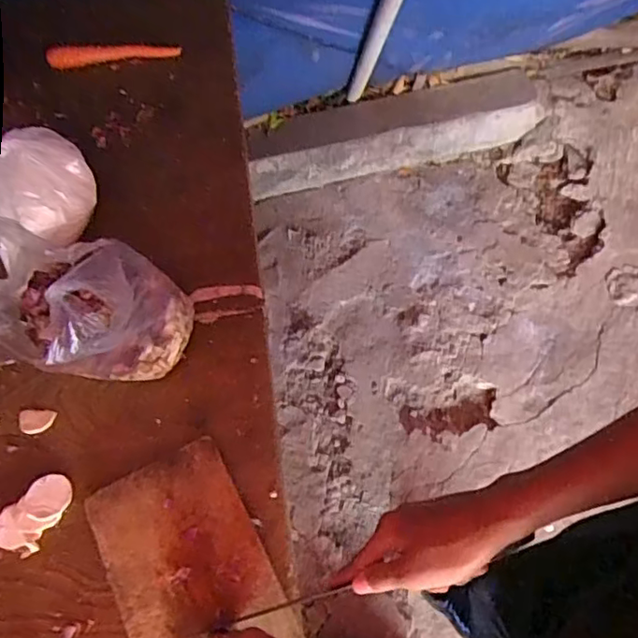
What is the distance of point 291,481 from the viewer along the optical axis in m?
1.32

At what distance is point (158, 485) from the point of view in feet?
1.92

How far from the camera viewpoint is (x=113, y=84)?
33.30 inches

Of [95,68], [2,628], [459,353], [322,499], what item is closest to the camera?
[2,628]

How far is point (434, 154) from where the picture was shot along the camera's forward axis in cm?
170.0

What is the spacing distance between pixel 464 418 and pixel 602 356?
0.37 metres

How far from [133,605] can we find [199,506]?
3.96 inches

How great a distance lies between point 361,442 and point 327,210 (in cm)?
65.9

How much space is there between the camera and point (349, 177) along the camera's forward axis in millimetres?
1664

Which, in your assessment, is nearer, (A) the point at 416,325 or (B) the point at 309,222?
(A) the point at 416,325

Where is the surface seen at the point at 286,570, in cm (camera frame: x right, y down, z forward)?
(-3.0, 23.5, 56.2)

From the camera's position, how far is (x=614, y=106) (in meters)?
1.71

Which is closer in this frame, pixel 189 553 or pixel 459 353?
pixel 189 553

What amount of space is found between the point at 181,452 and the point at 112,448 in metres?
0.08

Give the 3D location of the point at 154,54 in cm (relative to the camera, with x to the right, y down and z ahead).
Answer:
(-23.7, -38.1, 86.5)

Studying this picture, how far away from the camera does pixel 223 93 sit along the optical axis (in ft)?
2.80

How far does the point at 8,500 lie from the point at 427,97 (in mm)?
1443

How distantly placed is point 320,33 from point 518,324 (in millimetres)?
819

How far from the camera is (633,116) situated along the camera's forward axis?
1.72 meters

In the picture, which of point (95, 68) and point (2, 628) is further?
point (95, 68)

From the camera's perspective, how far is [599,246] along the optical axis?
154.6 cm

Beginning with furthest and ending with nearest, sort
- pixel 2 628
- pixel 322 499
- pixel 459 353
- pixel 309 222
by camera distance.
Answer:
pixel 309 222, pixel 459 353, pixel 322 499, pixel 2 628

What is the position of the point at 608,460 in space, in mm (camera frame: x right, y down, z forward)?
(186, 91, 386)
